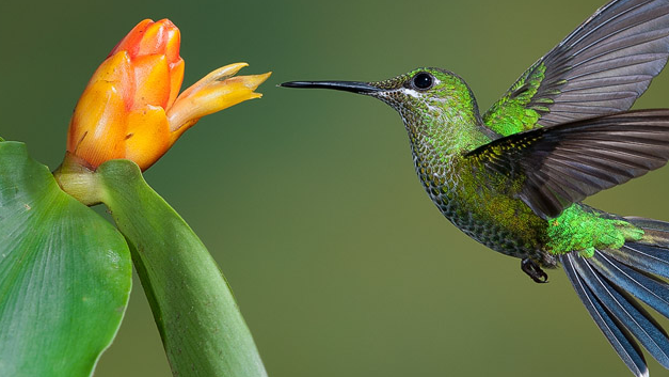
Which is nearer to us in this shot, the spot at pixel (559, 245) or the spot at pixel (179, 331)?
the spot at pixel (179, 331)
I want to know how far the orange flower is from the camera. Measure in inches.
11.3 inches
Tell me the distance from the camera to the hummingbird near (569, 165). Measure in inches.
11.6 inches
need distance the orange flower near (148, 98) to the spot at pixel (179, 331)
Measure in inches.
2.2 inches
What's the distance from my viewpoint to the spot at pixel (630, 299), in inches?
12.6 inches
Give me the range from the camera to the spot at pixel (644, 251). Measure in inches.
12.8 inches
